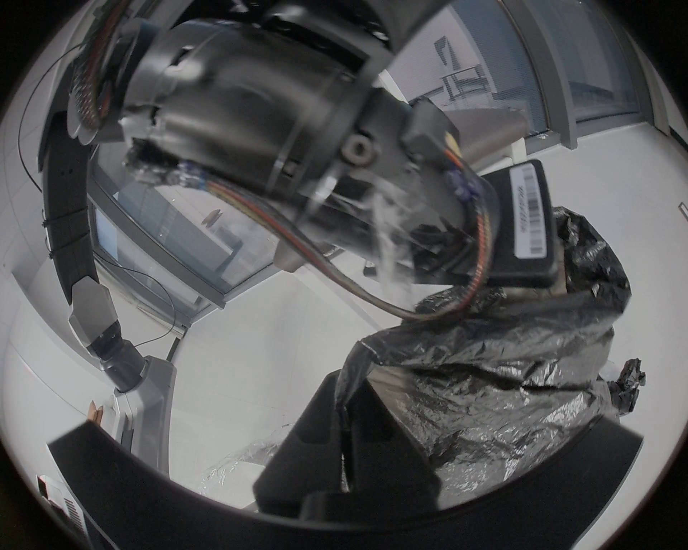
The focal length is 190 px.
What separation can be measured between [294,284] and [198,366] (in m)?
1.266

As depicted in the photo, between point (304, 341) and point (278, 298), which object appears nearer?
point (304, 341)

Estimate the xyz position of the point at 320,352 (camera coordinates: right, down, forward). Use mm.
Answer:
(-90, 297, 680)

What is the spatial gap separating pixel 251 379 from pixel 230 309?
3.127 feet

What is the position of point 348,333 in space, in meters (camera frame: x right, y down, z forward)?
(0.018, 0.211, 0.657)

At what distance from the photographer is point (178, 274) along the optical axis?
1.405 meters

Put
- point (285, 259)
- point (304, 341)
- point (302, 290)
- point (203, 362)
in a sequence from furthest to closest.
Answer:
point (203, 362) → point (302, 290) → point (304, 341) → point (285, 259)

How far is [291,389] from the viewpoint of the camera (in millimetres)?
641

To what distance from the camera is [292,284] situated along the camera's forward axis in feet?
3.671

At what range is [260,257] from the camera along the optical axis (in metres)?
1.398

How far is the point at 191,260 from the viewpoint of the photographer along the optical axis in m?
1.444

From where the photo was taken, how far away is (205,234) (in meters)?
1.240

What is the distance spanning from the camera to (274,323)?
3.213 ft

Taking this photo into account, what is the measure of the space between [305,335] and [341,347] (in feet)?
0.712

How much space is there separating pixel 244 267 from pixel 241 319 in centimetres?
45.4

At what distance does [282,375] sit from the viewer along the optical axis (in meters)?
0.711

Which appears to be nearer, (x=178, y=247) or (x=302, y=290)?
(x=302, y=290)

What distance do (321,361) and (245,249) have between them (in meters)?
1.101

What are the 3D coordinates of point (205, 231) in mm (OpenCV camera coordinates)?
(-1076, -336, 1218)

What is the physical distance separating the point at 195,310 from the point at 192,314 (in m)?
0.255

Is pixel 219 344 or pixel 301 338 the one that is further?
pixel 219 344

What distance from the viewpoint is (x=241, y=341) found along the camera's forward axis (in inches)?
42.70

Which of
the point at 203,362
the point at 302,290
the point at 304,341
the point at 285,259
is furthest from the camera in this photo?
the point at 203,362
